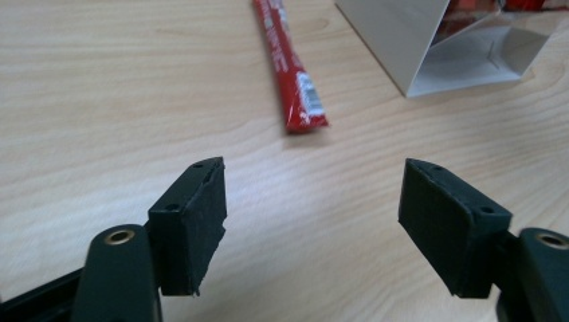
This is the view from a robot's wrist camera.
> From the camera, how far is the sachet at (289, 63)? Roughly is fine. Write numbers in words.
nineteen centimetres
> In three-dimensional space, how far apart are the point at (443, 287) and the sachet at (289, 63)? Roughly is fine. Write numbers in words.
sixteen centimetres
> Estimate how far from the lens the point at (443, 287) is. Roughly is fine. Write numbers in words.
fourteen centimetres
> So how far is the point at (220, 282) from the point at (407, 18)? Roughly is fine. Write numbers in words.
twenty centimetres
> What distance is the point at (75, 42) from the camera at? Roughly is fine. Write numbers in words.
eighteen centimetres
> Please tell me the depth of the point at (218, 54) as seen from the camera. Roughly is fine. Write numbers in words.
twenty centimetres
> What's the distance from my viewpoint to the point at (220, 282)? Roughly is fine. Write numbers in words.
thirteen centimetres
